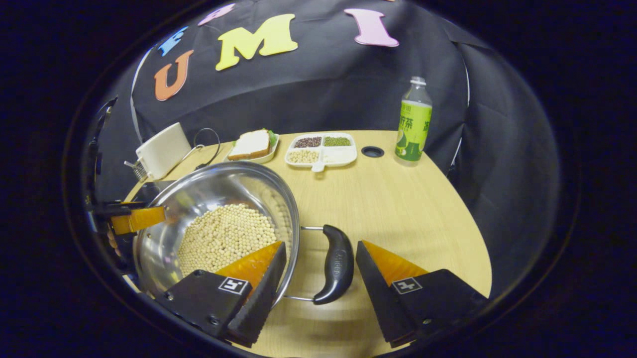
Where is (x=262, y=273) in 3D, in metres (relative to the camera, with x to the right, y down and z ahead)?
(-0.038, 0.068, 0.084)

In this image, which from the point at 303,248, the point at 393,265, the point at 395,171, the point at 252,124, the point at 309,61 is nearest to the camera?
the point at 393,265

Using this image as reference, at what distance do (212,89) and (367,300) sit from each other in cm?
82.6

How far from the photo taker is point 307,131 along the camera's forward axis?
1.874 feet

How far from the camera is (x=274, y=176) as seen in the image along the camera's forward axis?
17.6 cm

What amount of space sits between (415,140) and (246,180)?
30.0 cm

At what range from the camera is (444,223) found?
0.176 metres

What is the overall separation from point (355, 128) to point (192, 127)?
2.498ft

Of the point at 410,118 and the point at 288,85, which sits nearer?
the point at 410,118

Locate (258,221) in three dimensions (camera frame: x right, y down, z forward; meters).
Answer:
(-0.084, 0.060, 0.202)

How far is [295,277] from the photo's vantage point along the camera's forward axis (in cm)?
14.9

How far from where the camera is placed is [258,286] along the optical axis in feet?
0.228

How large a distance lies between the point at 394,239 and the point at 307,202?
0.462ft

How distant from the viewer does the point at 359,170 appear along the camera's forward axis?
298 millimetres

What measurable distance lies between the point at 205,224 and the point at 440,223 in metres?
0.358

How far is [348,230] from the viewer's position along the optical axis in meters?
0.197

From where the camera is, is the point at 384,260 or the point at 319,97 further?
the point at 319,97

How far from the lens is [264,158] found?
0.342 m

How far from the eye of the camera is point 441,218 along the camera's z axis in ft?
0.607

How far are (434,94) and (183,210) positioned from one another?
0.839 meters

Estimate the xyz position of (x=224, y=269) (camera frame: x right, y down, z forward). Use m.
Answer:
(-0.065, 0.068, 0.080)

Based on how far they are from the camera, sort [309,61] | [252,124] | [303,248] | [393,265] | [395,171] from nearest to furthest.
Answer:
[393,265] < [303,248] < [395,171] < [309,61] < [252,124]

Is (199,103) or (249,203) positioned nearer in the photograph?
(249,203)
